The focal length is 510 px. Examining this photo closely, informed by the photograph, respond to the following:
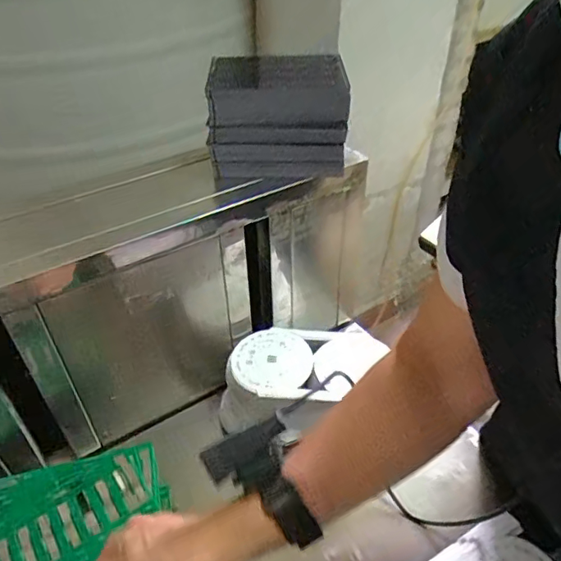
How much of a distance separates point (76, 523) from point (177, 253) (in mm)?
280

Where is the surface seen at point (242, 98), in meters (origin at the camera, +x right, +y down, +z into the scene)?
(-0.041, -0.194, 0.542)

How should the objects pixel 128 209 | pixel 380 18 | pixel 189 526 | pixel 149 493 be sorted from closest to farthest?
pixel 189 526 < pixel 149 493 < pixel 128 209 < pixel 380 18

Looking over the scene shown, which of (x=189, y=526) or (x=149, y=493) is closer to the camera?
(x=189, y=526)

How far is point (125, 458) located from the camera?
0.536 metres

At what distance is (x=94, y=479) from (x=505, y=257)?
0.448 meters

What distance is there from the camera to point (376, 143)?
120.4cm

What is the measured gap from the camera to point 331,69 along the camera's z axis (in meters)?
0.547

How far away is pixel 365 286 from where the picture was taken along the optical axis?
154.8 centimetres

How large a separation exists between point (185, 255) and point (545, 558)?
46.0cm

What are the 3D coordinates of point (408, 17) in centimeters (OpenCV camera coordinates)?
(26.3, -53.9, 104.6)

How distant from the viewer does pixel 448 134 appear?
139.8 cm

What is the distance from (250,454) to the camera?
0.388 m

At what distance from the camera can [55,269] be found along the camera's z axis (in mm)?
467

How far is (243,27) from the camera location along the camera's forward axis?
45.42 inches

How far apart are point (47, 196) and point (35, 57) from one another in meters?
0.510

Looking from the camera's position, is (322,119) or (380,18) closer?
(322,119)

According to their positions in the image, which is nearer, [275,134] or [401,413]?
[401,413]

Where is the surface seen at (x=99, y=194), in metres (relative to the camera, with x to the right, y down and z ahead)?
(-0.199, -0.095, 0.562)

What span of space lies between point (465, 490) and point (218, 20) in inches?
38.50

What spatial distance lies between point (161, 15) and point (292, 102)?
1.700 ft

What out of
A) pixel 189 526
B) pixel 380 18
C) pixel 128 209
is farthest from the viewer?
pixel 380 18

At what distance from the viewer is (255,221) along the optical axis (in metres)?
0.565
